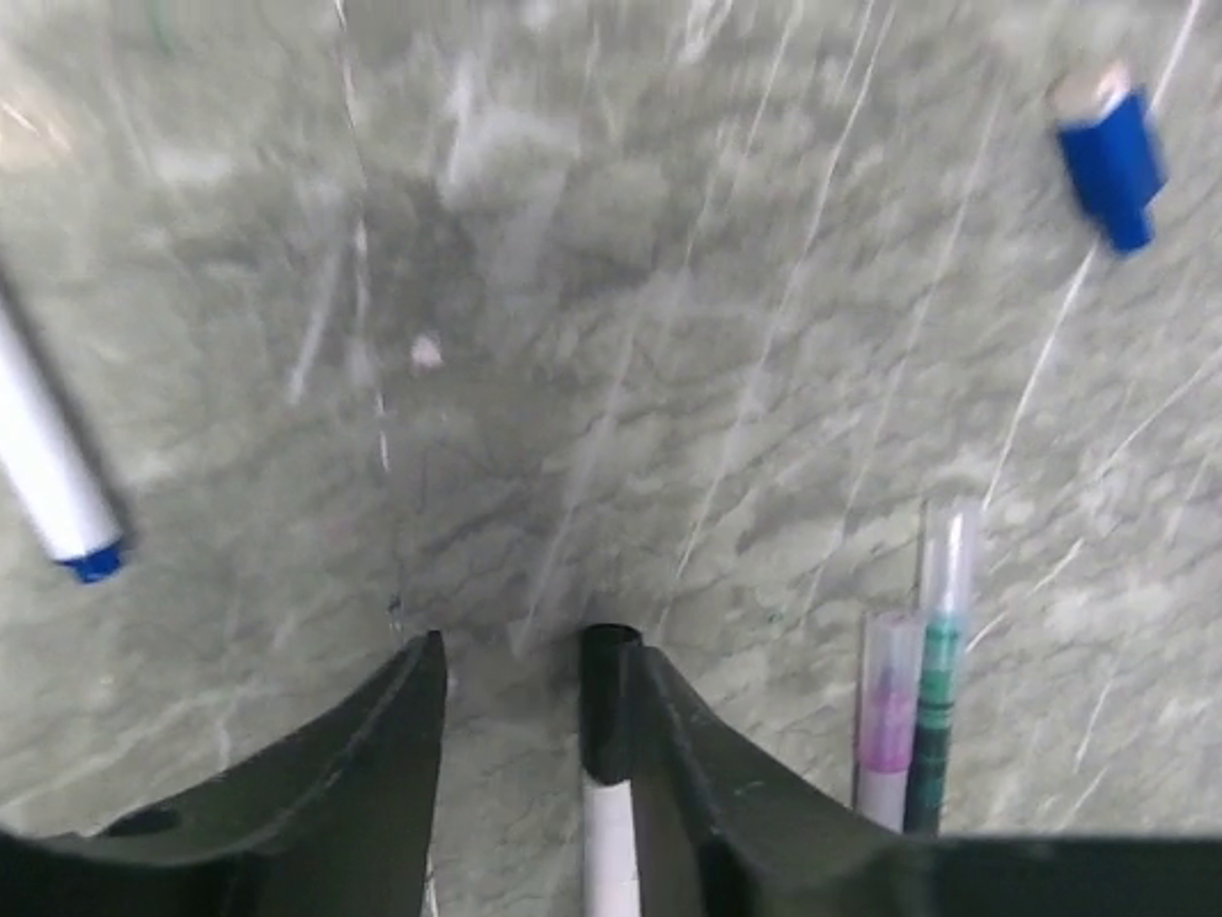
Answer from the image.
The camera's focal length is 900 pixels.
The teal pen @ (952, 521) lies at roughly 0.21 metres from the camera.
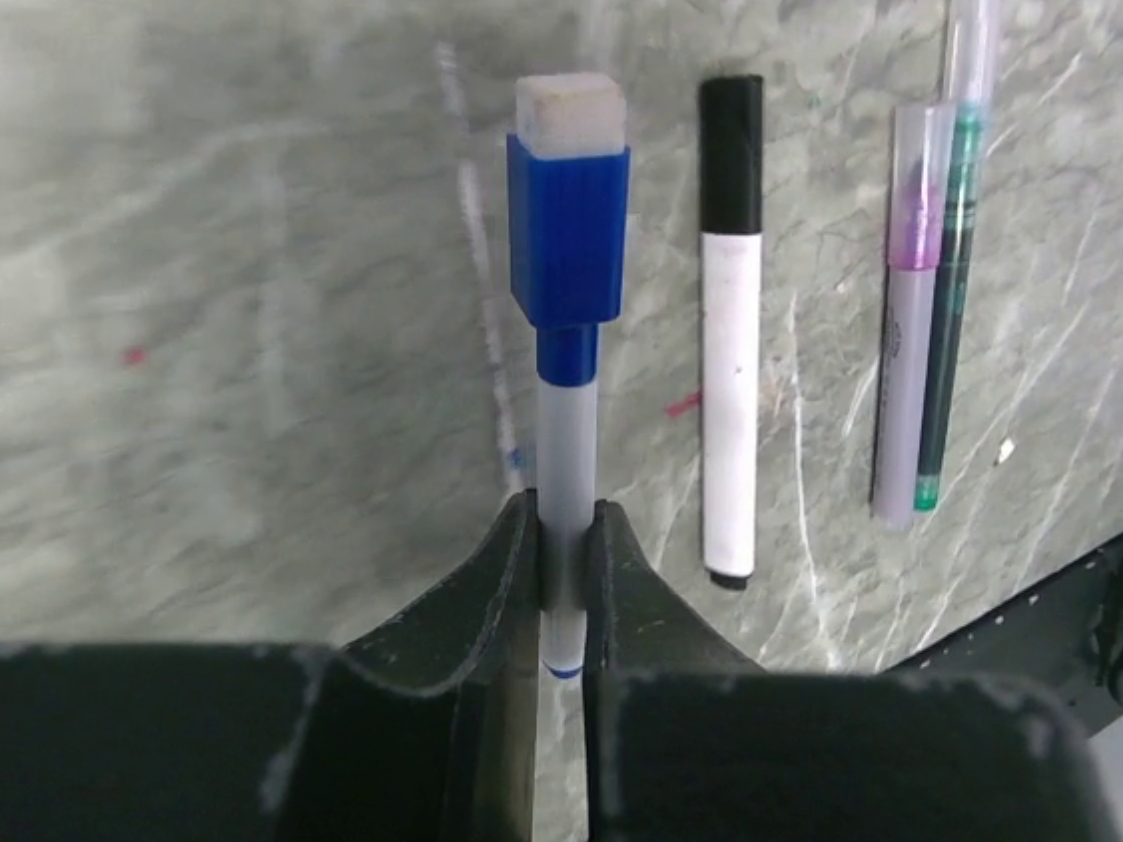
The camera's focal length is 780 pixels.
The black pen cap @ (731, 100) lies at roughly 0.15 metres from the camera.
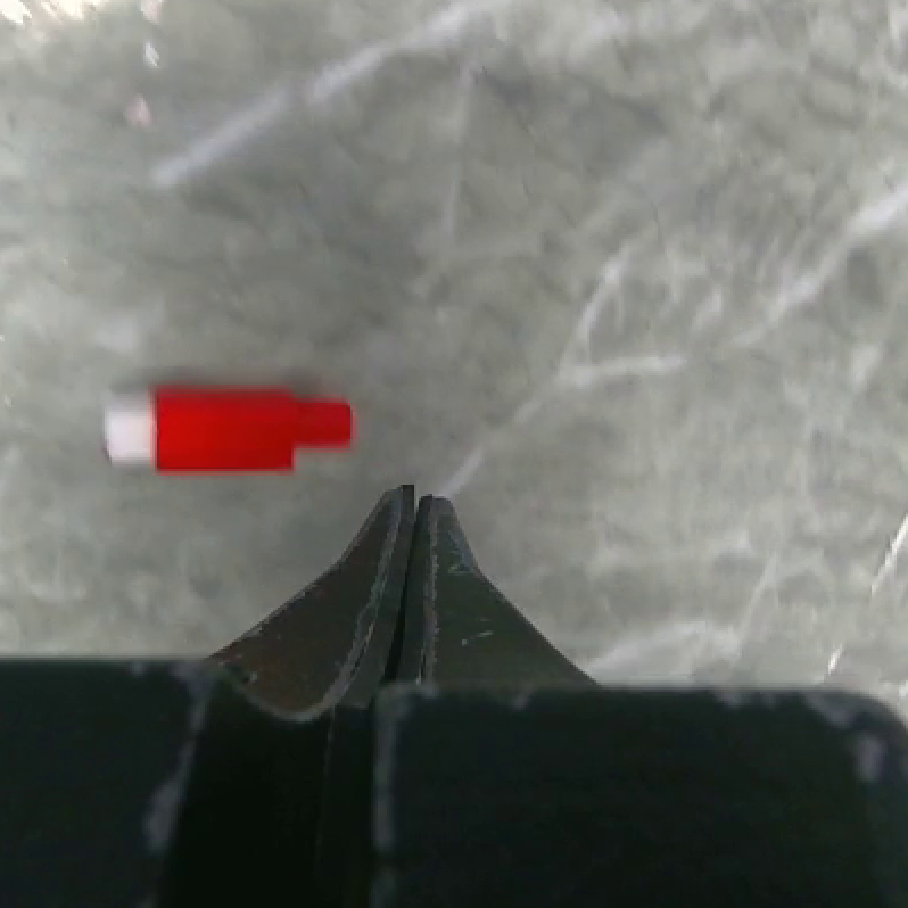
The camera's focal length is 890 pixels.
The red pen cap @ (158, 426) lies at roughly 0.15 metres from the camera.
